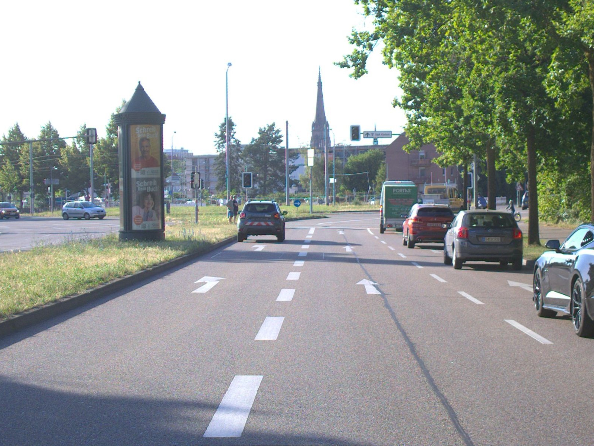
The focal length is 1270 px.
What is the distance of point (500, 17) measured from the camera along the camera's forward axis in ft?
109

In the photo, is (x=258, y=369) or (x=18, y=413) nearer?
(x=18, y=413)

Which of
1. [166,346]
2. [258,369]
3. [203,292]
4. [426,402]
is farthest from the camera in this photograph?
[203,292]

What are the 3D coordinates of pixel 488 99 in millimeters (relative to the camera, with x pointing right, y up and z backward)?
(6304, 4049, -42006)

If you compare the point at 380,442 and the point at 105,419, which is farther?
the point at 105,419

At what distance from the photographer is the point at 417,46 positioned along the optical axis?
31.3 meters

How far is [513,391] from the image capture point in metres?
10.8

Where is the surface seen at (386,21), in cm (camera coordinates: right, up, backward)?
(217, 484, -3079)

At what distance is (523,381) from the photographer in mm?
11317

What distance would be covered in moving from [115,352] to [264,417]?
421 centimetres

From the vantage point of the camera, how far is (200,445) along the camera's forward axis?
8.16 metres

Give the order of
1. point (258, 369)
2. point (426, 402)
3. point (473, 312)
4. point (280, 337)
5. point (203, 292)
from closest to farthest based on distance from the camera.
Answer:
point (426, 402)
point (258, 369)
point (280, 337)
point (473, 312)
point (203, 292)

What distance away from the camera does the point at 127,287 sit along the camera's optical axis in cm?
2237

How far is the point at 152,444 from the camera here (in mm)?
8202

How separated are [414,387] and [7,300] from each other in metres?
7.67

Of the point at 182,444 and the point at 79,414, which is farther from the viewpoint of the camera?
the point at 79,414

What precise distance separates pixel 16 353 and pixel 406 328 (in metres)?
5.11

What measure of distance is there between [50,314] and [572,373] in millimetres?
7235

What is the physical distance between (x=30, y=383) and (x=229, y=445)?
322cm

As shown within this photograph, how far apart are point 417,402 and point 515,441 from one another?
1605 millimetres

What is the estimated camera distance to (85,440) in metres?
8.19

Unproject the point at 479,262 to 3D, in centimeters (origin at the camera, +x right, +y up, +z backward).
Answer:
(441, -95, -3089)

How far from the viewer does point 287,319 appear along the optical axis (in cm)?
1689
